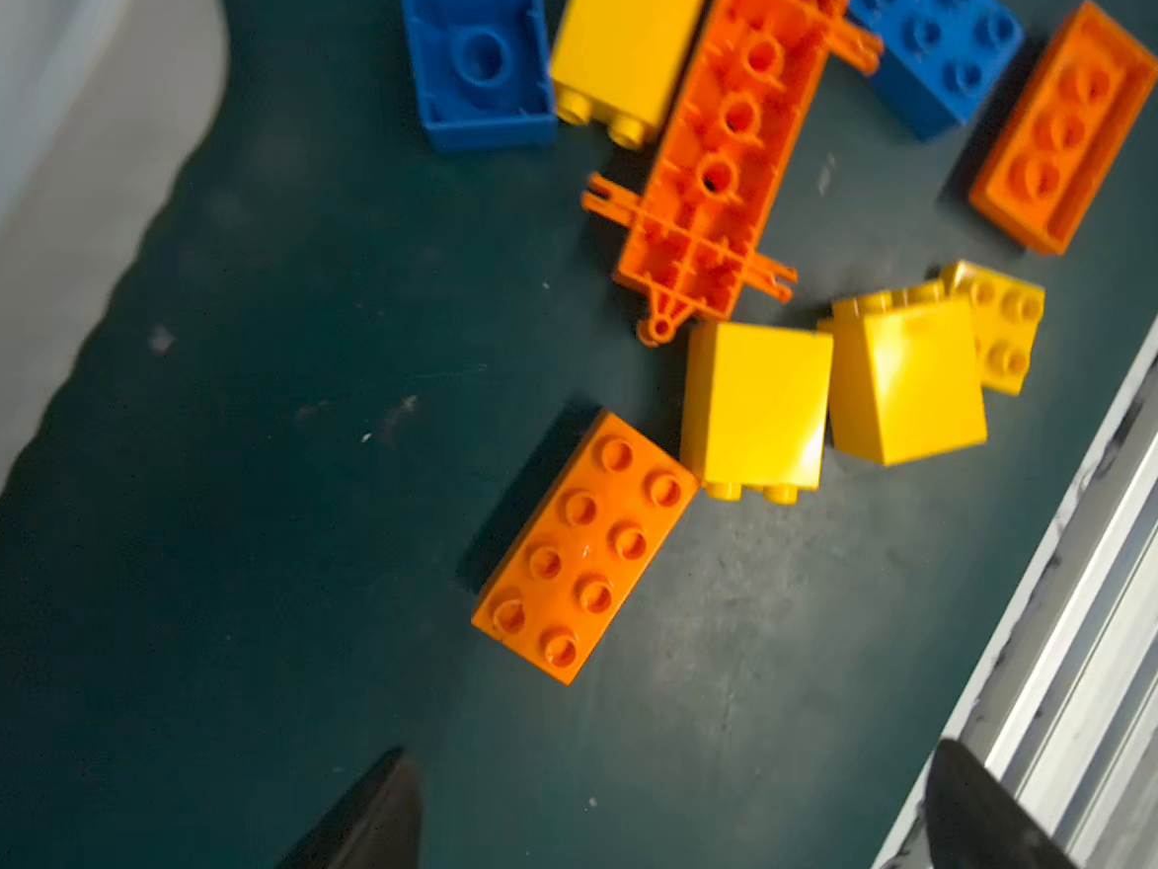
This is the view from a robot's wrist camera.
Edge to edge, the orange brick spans 33 mm.
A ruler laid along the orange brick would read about 63 mm.
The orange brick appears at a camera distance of 178 mm.
